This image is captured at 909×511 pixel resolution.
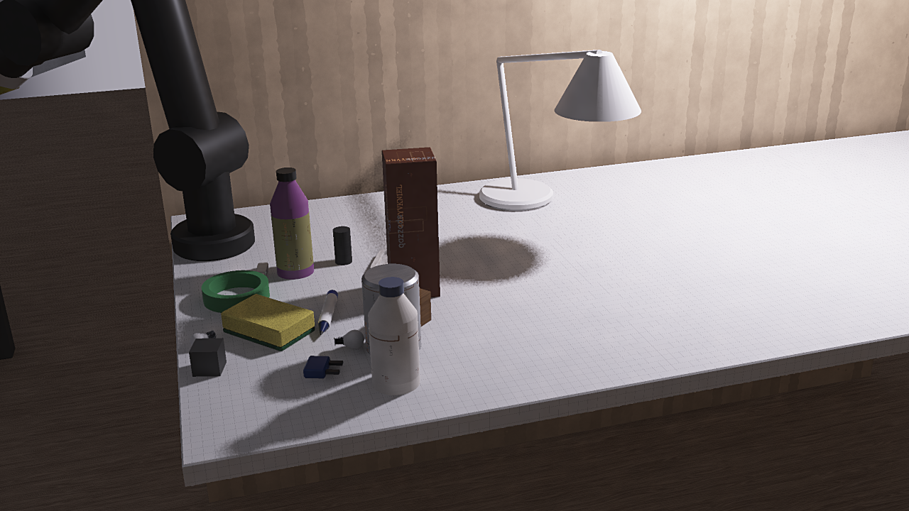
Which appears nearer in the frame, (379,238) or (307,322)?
(307,322)

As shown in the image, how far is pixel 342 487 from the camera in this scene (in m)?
2.062

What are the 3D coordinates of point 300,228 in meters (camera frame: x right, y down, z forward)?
(-0.235, -0.041, 1.441)

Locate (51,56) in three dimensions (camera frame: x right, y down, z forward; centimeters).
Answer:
(-64.4, -31.8, 150.6)

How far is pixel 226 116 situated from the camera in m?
1.544

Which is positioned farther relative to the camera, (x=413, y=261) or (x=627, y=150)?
(x=627, y=150)

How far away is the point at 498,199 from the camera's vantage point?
1.723m

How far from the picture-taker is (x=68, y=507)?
201.7 centimetres

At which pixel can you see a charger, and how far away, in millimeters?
(320, 367), 1195 millimeters

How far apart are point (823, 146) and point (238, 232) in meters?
1.264

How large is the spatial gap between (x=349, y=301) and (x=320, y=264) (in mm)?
147

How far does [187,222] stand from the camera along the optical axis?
1.559 meters

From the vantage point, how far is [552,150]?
1.929 m

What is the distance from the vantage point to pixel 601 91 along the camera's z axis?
1.438 m

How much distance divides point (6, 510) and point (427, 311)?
1.240m

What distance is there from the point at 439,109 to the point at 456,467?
0.815m

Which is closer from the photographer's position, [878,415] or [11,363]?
[878,415]

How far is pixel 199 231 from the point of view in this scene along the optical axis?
5.072 feet

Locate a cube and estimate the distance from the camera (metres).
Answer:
(207, 357), 1.195 metres
